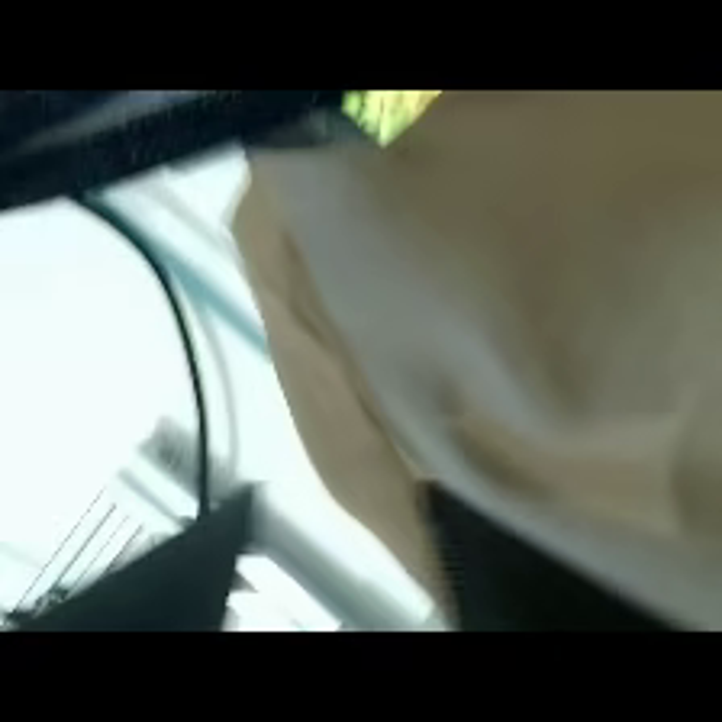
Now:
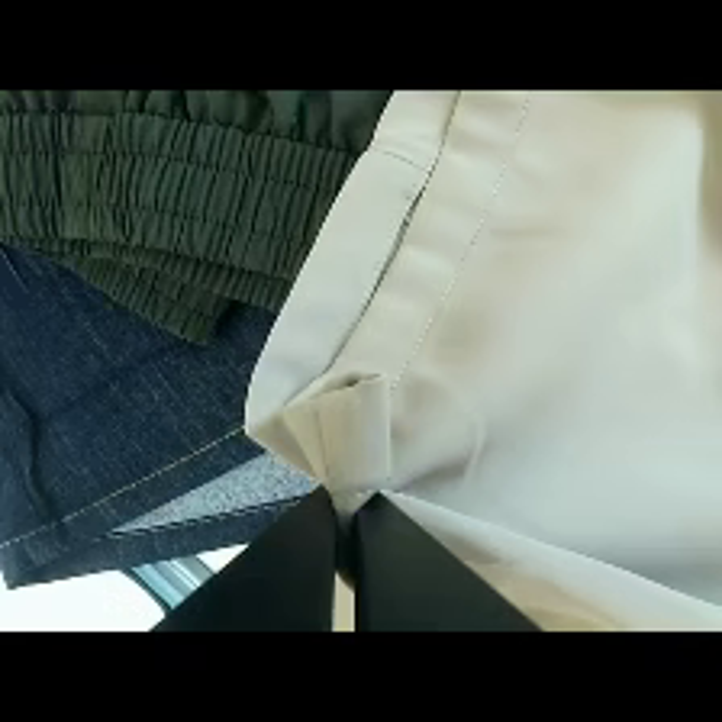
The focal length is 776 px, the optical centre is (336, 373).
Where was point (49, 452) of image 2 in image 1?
out of view
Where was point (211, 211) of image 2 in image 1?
out of view
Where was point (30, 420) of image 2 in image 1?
out of view
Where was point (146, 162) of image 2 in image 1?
out of view
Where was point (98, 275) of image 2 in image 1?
out of view
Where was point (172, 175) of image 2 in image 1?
out of view
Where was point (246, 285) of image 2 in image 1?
out of view
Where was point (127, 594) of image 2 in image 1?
[77, 244]
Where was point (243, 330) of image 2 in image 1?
out of view
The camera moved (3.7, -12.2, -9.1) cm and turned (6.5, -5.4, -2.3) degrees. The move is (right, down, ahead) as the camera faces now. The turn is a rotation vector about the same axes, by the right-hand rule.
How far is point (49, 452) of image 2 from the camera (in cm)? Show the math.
Match in image 1: out of view, so can't triangulate
Estimated depth ≈ 35.7 cm
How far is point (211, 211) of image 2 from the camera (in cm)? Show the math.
Match in image 1: out of view, so can't triangulate
Estimated depth ≈ 25.4 cm
